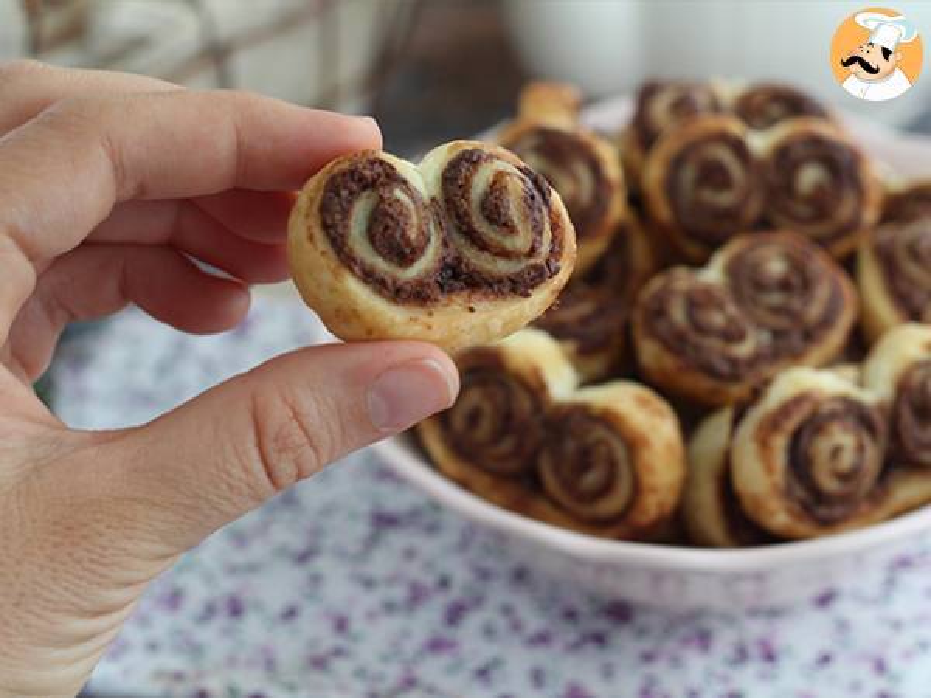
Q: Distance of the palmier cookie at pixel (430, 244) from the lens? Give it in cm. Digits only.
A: 37.7
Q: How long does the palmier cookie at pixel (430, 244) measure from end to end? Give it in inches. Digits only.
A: 2.1
